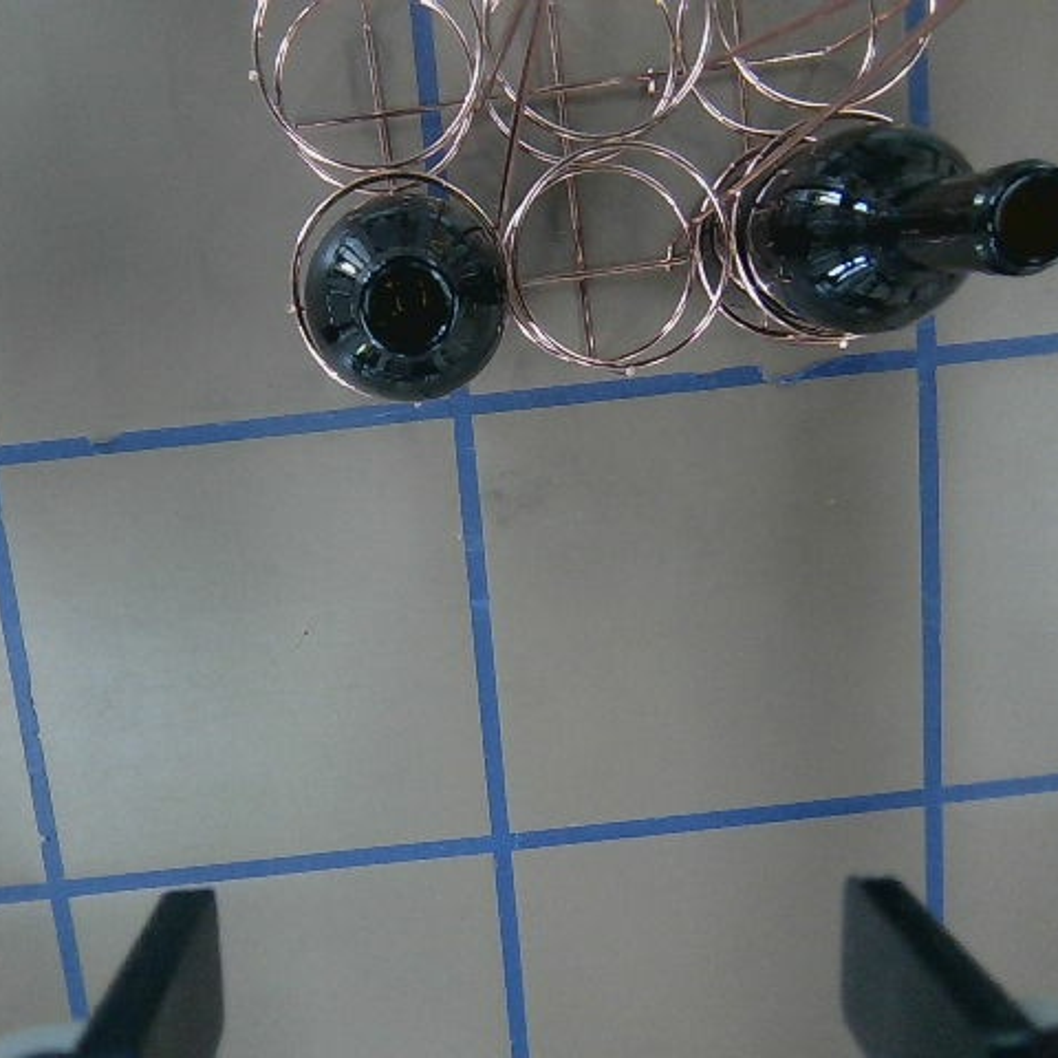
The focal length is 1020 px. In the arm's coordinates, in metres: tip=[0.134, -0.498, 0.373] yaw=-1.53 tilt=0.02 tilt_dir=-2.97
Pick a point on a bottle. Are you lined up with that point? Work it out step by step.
Bottle: pixel (876, 219)
Where the gripper would land: (471, 559)
Error right in the image ≈ 0.128 m
Error up in the image ≈ 0.137 m
Image right, in the arm's axes = (cos(yaw), sin(yaw)) = (cos(-1.53), sin(-1.53)) = (0.041, -0.999)
Image up, in the arm's axes = (-sin(yaw), cos(yaw)) = (0.999, 0.041)
Move = error right × image right + error up × image up = 0.128 × (0.041, -0.999) + 0.137 × (0.999, 0.041) = (0.142, -0.122) m
Target = tip + move = (0.134, -0.498) + (0.142, -0.122) = (0.276, -0.620) m
Length of the move = √(0.142² + (-0.122)²) = 0.187 m
Lined up (within 0.02 m)? 0.187 ≥ 0.02, so no
